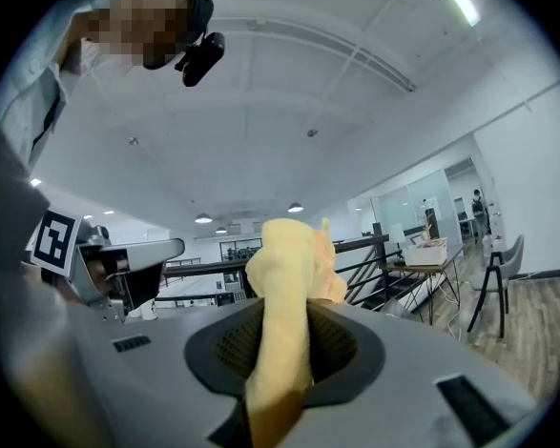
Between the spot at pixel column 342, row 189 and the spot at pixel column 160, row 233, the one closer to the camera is the spot at pixel column 342, row 189.
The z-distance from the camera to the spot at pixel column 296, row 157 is 12.9 feet.
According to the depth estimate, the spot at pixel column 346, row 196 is 12.4 feet from the camera.
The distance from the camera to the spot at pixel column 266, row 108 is 7.5 feet.
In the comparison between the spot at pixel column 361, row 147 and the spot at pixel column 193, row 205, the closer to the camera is the spot at pixel column 361, row 147.
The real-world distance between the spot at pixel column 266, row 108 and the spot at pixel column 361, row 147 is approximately 7.6 feet.
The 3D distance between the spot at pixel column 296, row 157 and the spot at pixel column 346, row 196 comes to 6.0 feet.
